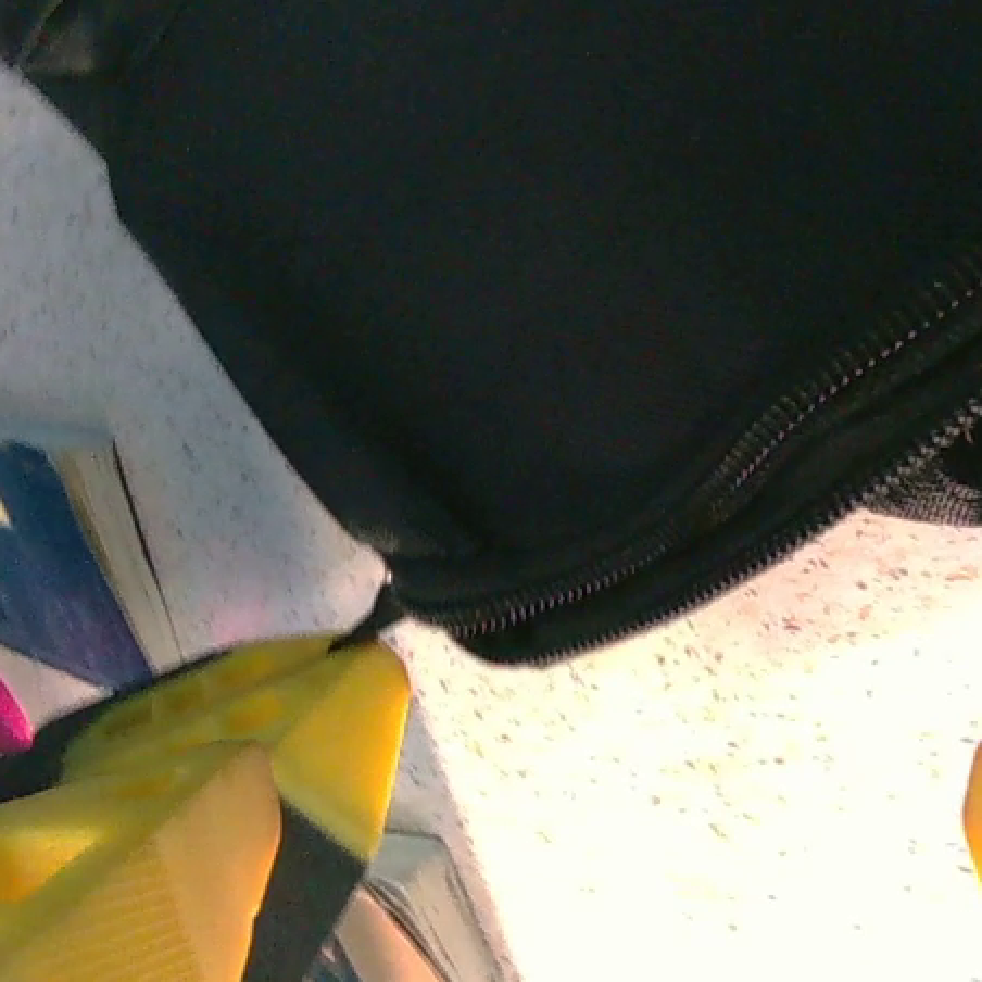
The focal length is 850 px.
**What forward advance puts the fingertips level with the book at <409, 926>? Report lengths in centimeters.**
Still 12.6 centimeters.

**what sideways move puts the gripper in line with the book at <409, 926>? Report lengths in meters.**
0.071 meters left, approximately.

